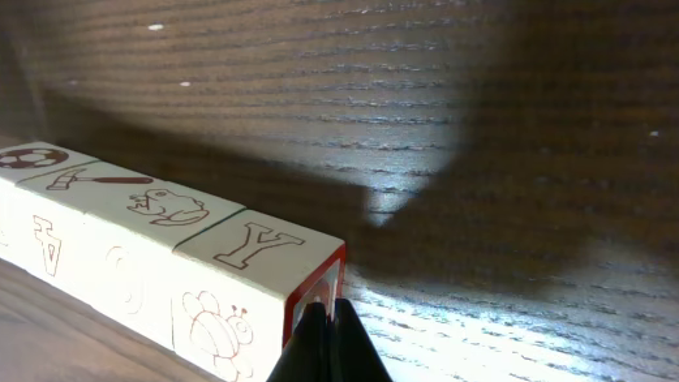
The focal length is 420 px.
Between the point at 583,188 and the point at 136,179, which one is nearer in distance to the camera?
the point at 583,188

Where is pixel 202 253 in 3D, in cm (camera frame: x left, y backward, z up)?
(3.1, -9.3, -1.4)

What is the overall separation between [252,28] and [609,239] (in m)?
0.088

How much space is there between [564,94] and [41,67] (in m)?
0.157

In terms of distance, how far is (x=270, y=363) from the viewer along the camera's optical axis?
0.295ft

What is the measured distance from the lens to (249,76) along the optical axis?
10.4 cm

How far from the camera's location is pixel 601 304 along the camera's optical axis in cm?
8.5

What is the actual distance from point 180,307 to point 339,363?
0.154ft

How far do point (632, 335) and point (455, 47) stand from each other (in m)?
0.065

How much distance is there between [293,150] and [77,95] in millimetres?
83

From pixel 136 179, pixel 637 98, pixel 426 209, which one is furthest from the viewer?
pixel 136 179

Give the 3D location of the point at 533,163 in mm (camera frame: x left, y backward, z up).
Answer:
(-37, -82, 5)

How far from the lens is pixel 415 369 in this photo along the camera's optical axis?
10.8cm

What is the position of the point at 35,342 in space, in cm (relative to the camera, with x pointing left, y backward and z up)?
(15.0, -20.2, -7.5)

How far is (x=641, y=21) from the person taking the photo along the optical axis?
6.9 centimetres

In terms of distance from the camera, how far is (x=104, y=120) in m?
0.132

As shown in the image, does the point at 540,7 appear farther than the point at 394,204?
No

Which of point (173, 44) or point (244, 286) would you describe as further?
point (173, 44)

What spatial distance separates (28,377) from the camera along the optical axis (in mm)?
218

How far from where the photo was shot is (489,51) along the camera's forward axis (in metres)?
0.080

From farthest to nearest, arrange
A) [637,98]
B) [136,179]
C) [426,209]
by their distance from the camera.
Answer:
[136,179]
[426,209]
[637,98]

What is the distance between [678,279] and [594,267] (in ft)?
0.041

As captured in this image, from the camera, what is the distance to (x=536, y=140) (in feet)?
0.265
